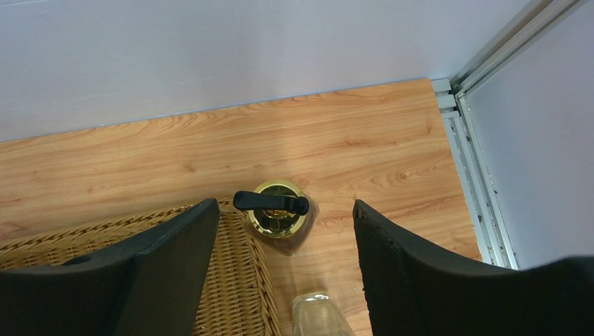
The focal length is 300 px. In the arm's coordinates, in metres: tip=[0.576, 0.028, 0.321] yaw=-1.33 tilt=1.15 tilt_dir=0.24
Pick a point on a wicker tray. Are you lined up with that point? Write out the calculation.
Wicker tray: pixel (238, 308)
Where the gripper would land if lowered vertically: (282, 205)
Error right in the picture ≈ -0.069 m
Error up in the picture ≈ -0.094 m
Picture right, in the arm's axes = (cos(yaw), sin(yaw)) = (cos(-1.33), sin(-1.33)) = (0.238, -0.971)
Picture up, in the arm's axes = (-sin(yaw), cos(yaw)) = (0.971, 0.238)
Move = error right · picture right + error up · picture up = -0.069 · (0.238, -0.971) + (-0.094) · (0.971, 0.238) = (-0.108, 0.045) m
Goal = tip + move = (0.576, 0.028) + (-0.108, 0.045) = (0.468, 0.073) m
Length of the move = √((-0.108)² + 0.045²) = 0.117 m
Lined up (within 0.02 m)? 0.117 ≥ 0.02, so no
